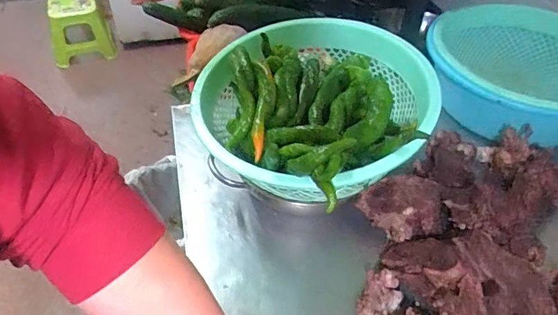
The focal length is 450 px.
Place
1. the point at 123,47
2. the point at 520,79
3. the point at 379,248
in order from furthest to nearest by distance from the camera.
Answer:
1. the point at 123,47
2. the point at 520,79
3. the point at 379,248

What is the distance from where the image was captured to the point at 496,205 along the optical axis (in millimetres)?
612

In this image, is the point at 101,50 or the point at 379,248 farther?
the point at 101,50

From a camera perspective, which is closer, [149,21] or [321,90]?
[321,90]

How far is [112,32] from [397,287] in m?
2.24

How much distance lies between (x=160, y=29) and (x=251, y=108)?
6.373ft

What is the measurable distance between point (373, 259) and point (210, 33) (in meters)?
0.63

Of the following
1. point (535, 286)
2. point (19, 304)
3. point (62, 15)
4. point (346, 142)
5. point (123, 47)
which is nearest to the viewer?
point (346, 142)

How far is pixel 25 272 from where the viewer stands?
54.42 inches

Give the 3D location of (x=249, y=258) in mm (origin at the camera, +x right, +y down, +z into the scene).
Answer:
(-40, 138, 618)

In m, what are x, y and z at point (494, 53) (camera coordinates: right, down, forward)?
(0.462, -0.223, 0.963)

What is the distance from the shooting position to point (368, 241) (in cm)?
62.1

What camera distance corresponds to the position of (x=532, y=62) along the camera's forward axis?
37.82 inches

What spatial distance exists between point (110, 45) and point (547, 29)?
79.66 inches

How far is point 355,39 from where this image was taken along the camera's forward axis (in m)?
0.69

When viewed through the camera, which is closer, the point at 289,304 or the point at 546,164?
the point at 289,304

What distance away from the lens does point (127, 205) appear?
33.8cm

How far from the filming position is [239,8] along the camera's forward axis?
0.99 meters

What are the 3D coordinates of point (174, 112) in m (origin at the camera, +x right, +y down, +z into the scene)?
(-0.185, -0.079, 0.798)

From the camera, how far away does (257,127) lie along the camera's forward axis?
0.55 metres

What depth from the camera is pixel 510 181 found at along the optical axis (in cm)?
65.4

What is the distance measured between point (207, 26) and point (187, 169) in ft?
1.40

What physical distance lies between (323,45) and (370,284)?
1.223 ft
